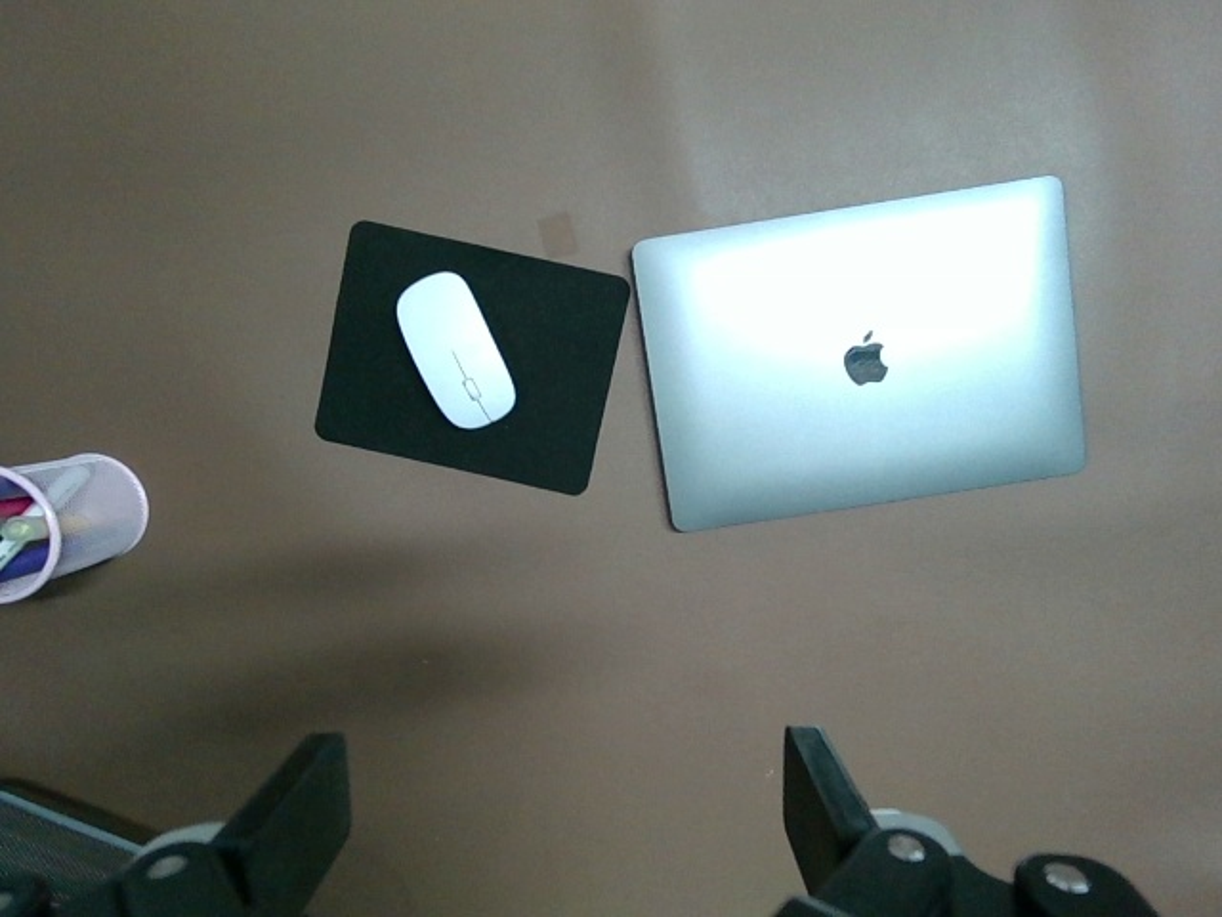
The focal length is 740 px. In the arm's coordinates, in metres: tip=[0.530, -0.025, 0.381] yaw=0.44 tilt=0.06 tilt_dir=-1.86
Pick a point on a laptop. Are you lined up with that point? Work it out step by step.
Laptop: at (875, 352)
Where the gripper would land: (622, 483)
Gap right in the picture ≈ 0.181 m
Gap up in the picture ≈ 0.092 m
Picture right, in the arm's axes = (cos(yaw), sin(yaw)) = (cos(0.44), sin(0.44)) = (0.905, 0.426)
Picture up, in the arm's axes = (-sin(yaw), cos(yaw)) = (-0.426, 0.905)
Move = gap right × picture right + gap up × picture up = 0.181 × (0.905, 0.426) + 0.092 × (-0.426, 0.905) = (0.125, 0.160) m
Goal = tip + move = (0.530, -0.025) + (0.125, 0.160) = (0.655, 0.135) m
Distance to move = √(0.125² + 0.160²) = 0.203 m
Lined up (within 0.02 m)? 0.203 ≥ 0.02, so no
